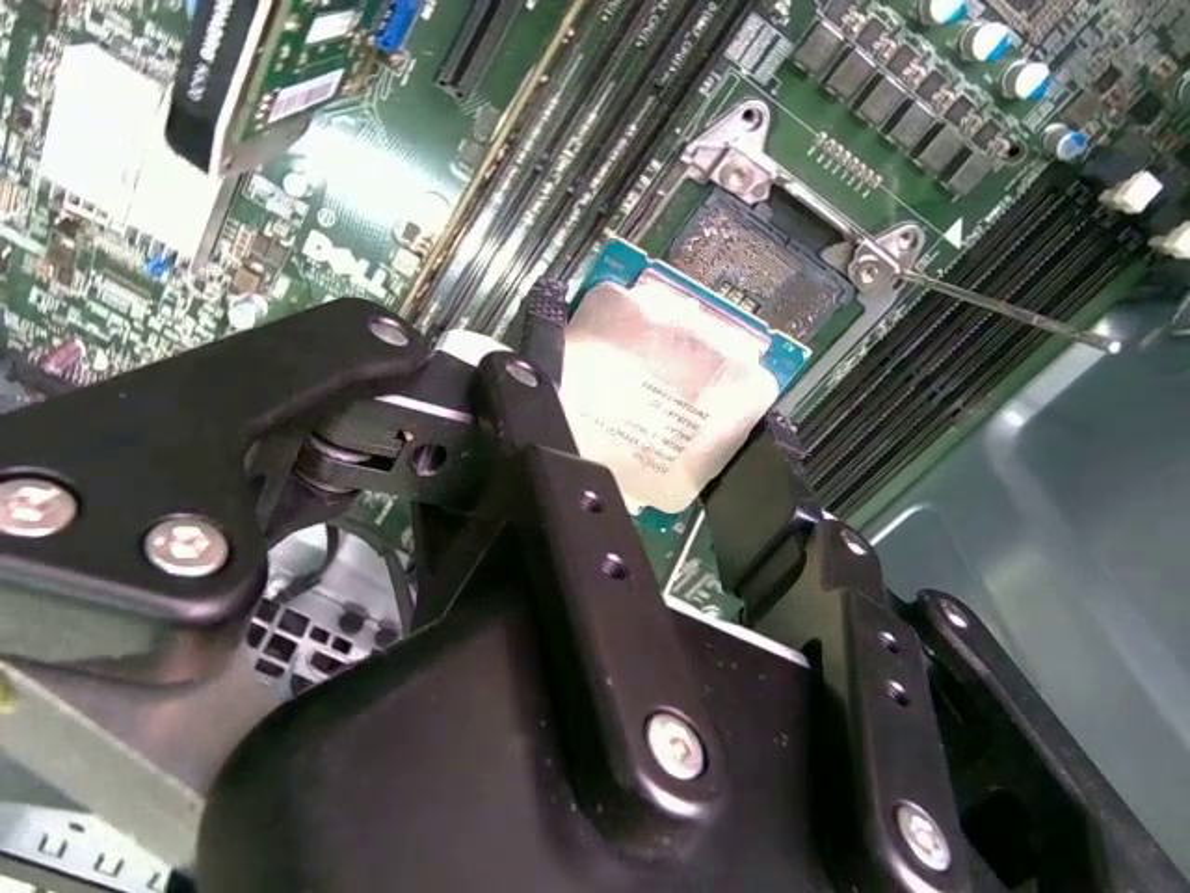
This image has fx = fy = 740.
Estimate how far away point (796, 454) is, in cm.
14.2
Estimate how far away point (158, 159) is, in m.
0.19
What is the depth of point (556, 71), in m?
0.18
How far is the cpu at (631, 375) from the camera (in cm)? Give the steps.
Physical size ~ 4.2 cm
Edge pixels: (566, 336), (743, 443)
Size in pixels = sqrt((743 - 566)**2 + (443 - 336)**2) = 207 px
Distance = focal length * physical size / size in pixels = 740 * 4.2 / 207 = 15.0 cm
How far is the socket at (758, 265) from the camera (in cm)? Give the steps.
Physical size ~ 5.1 cm
Edge pixels: (688, 221), (834, 313)
Size in pixels = sqrt((834 - 688)**2 + (313 - 221)**2) = 173 px
Distance = focal length * physical size / size in pixels = 740 * 5.1 / 173 = 21.8 cm
